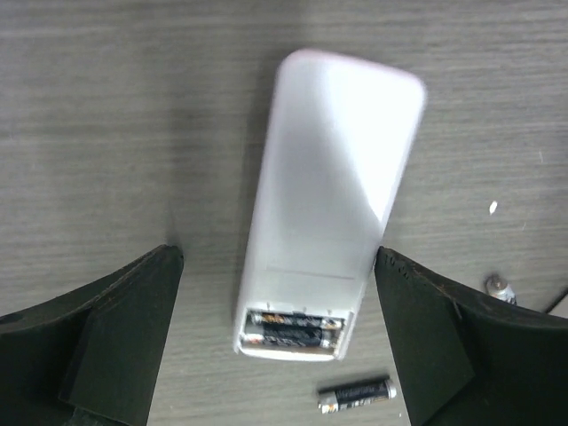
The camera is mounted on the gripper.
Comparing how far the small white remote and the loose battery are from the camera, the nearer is the small white remote.
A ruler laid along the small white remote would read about 12.6 cm.
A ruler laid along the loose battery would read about 4.3 cm.
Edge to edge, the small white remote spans 5.3 cm.
